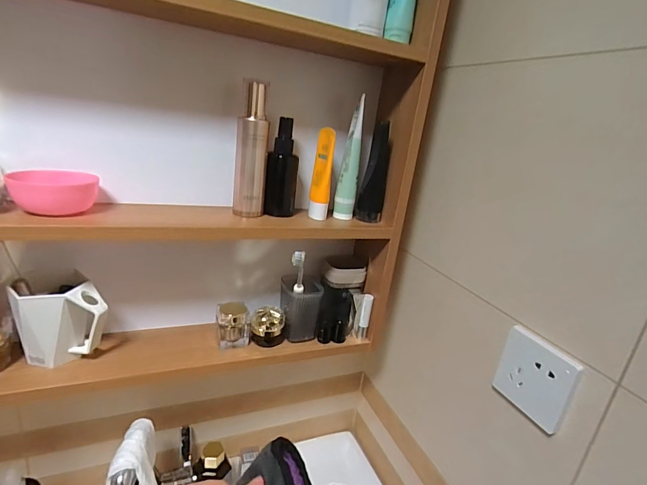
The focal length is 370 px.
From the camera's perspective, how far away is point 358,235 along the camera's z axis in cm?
54.2

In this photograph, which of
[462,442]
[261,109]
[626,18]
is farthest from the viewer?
[462,442]

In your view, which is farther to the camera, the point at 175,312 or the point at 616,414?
the point at 175,312

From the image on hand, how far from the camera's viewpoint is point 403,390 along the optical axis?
658 mm

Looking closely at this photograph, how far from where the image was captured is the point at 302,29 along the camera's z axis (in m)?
0.48

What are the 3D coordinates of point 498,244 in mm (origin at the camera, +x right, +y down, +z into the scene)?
(230, 3, 486)

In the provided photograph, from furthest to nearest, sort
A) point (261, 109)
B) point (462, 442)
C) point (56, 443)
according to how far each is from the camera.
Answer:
1. point (56, 443)
2. point (462, 442)
3. point (261, 109)

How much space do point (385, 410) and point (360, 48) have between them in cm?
63.1

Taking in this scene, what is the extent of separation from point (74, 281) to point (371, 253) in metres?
0.42

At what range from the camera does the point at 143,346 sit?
0.53 m

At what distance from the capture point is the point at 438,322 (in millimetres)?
581

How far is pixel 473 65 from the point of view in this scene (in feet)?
1.69

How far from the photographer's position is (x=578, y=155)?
40.1 cm

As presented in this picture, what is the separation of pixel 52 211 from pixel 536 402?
0.58 meters

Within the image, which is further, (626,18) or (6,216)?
(6,216)

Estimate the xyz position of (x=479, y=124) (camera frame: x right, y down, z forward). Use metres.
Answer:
(0.214, -0.163, 0.510)

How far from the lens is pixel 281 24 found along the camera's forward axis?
478 millimetres

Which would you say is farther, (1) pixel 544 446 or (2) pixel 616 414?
(1) pixel 544 446

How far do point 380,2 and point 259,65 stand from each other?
7.08 inches

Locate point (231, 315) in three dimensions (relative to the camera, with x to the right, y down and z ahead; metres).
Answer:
(-0.133, 0.105, 0.536)

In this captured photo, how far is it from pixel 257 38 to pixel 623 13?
40.2 centimetres

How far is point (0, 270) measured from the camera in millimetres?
460

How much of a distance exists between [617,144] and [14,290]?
671mm
